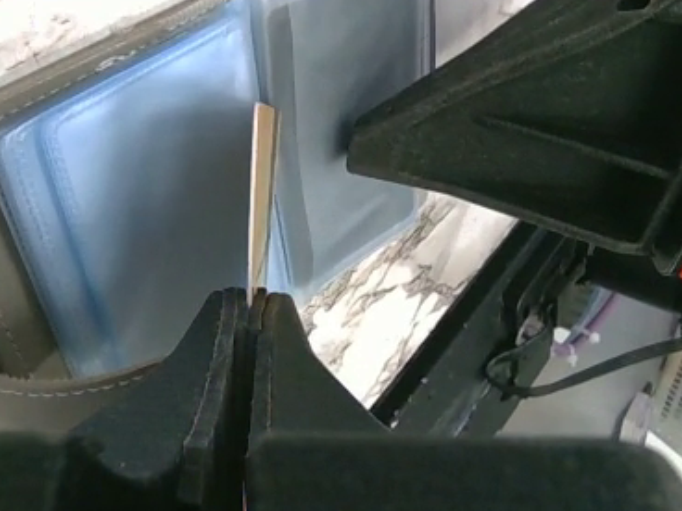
1. Tell me the distance from the camera to pixel (530, 237). A rough figure will do. Tell me briefly.
40 centimeters, roughly.
2. Give me the direct distance from pixel (532, 269) to pixel (56, 484). A rough figure will do. Tell me briefly.
I'd say 38 centimeters.
3. How far is pixel (530, 237) from pixel (432, 348)? A rough figure will do. Tell me briefly.
~9 centimeters
4. the depth at pixel (432, 348)? A rough figure will do. Tell me briefly.
Roughly 36 centimeters from the viewpoint.
5. Tell me the distance from the viewpoint to pixel (10, 404). A rough figure will do. Tell me briefly.
It's 13 centimeters away.
